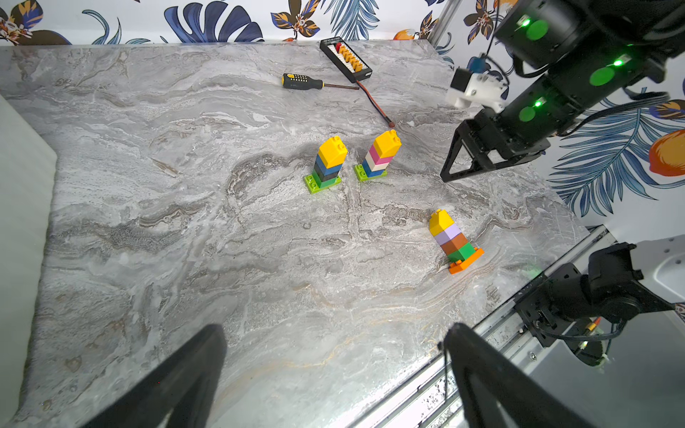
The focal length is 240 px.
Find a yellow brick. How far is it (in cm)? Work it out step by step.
Pixel: (331, 150)
Endpoints: (321, 158), (344, 146)
Size in the image = sqrt((344 - 321)^2 + (158 - 146)^2) = 26 px
Real size ≈ 4.1 cm
Distance = focal length * real size / size in the image = 240 * 4.1 / 26 = 37.8 cm
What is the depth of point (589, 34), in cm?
21.9
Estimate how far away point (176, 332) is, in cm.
29.3
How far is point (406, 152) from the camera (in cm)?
53.6
